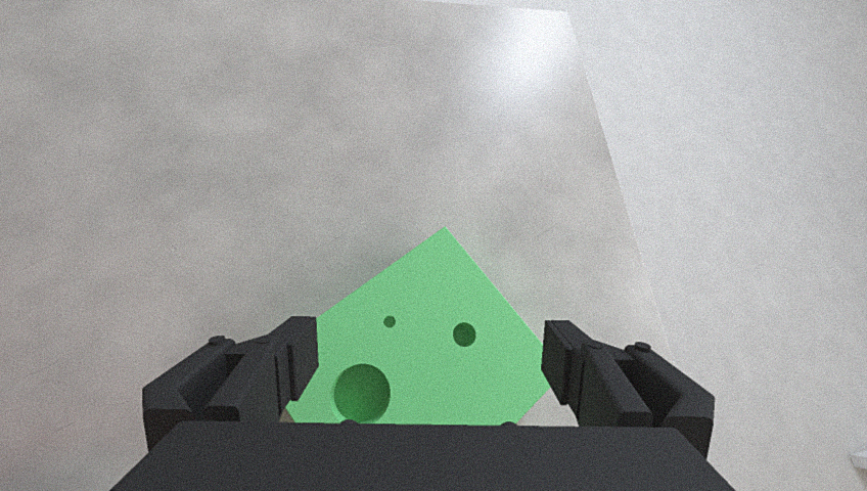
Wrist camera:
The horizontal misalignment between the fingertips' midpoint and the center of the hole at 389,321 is 2.0 cm.
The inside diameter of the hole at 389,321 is 0.7 cm.
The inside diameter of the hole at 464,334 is 1.3 cm.
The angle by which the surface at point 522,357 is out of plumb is 90°.
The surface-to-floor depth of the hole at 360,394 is 1.9 cm.
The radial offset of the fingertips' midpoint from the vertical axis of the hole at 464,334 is 2.8 cm.
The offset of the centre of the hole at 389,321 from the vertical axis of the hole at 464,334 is 4.2 cm.
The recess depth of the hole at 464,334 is 1.3 cm.
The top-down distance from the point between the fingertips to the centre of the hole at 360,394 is 3.5 cm.
